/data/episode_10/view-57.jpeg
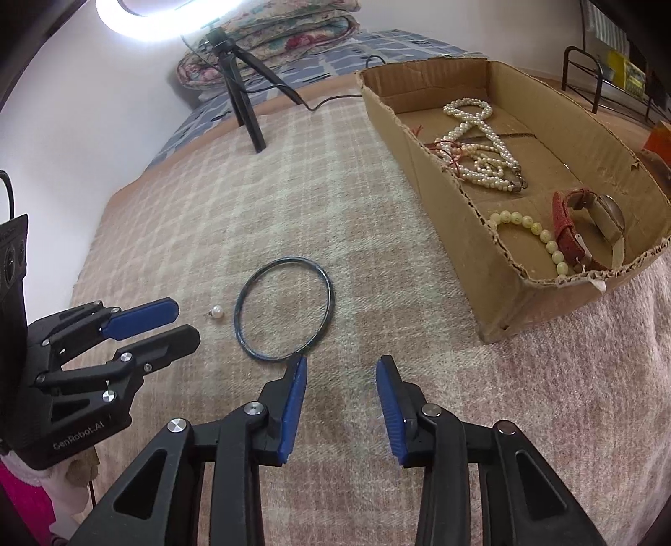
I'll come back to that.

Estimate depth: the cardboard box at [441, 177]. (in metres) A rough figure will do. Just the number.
0.09
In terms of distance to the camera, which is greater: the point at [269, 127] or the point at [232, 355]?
point at [269, 127]
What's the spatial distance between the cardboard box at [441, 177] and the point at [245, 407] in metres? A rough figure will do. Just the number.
0.12
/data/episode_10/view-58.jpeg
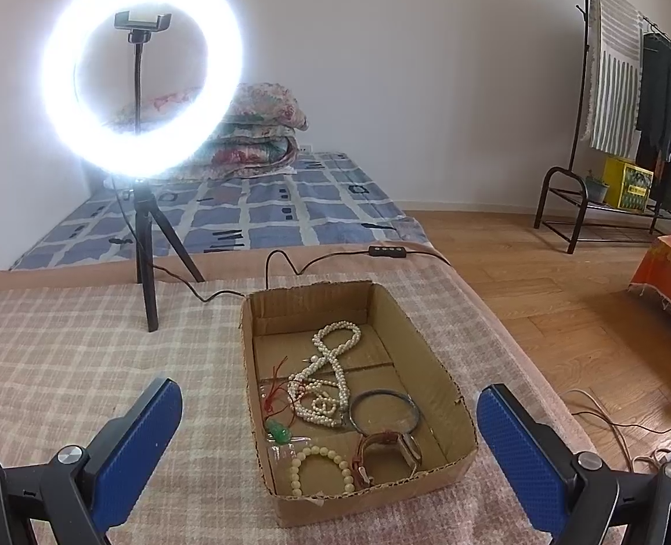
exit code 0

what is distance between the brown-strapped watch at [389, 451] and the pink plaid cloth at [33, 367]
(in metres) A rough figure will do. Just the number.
0.45
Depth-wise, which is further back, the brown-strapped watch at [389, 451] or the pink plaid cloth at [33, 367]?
pink plaid cloth
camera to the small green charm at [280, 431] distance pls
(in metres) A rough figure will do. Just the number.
0.31
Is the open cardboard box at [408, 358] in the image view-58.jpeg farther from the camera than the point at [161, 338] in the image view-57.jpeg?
Yes
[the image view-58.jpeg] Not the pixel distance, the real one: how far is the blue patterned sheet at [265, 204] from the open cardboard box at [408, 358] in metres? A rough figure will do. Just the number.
0.68
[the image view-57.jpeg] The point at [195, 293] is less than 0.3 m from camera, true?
Yes
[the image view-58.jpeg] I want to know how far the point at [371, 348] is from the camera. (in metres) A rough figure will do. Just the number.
0.42
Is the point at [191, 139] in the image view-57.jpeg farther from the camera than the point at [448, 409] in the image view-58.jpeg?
Yes
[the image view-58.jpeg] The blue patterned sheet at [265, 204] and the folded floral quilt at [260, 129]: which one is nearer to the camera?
blue patterned sheet
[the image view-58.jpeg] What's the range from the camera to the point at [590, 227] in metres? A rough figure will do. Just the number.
1.88
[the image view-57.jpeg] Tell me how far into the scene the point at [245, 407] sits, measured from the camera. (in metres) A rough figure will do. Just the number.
0.08
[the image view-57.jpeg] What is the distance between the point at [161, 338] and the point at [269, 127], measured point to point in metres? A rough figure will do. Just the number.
0.32
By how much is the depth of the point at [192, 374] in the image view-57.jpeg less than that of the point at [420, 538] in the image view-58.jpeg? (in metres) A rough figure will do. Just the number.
0.07
